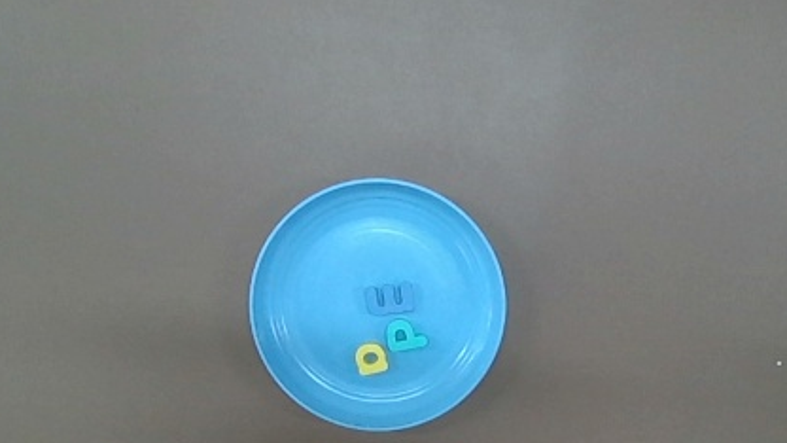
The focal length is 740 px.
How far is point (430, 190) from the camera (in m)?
0.55
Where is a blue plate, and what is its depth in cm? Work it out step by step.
Position in the image: (379, 300)
Edge pixels: (263, 247), (490, 360)
Size in the image = sqrt((490 - 263)^2 + (360 - 247)^2) = 254 px
True size ≈ 19.7 cm
Depth = focal length * true size / size in the image = 740 * 19.7 / 254 = 57.4 cm
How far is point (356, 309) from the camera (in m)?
0.59
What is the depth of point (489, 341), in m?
0.57
